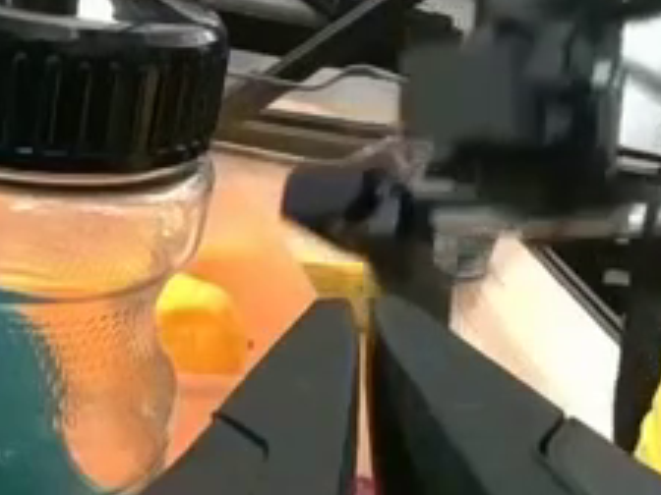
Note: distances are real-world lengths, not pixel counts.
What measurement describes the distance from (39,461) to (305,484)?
4.31 inches

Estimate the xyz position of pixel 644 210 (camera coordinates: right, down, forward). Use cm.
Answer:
(10.2, -1.3, 31.8)

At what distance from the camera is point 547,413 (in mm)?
78

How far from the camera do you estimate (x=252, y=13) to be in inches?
41.35

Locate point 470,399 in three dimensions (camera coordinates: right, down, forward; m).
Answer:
(0.011, 0.012, 0.080)

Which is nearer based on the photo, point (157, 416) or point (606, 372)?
point (157, 416)

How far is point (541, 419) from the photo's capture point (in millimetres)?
76

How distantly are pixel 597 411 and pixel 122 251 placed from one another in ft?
1.36

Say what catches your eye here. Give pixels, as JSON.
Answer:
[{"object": "black-lidded clear jar", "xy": [10, 216]}]

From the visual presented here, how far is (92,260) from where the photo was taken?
15.0cm

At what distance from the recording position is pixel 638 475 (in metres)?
0.07

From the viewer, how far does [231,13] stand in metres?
1.05

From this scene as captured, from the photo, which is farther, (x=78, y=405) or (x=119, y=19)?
(x=78, y=405)

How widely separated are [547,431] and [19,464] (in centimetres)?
11.1

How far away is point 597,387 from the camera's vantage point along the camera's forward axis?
0.55 metres

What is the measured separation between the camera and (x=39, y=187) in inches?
5.57

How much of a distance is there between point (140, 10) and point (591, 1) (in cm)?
21.6

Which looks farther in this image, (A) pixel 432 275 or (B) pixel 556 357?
(B) pixel 556 357
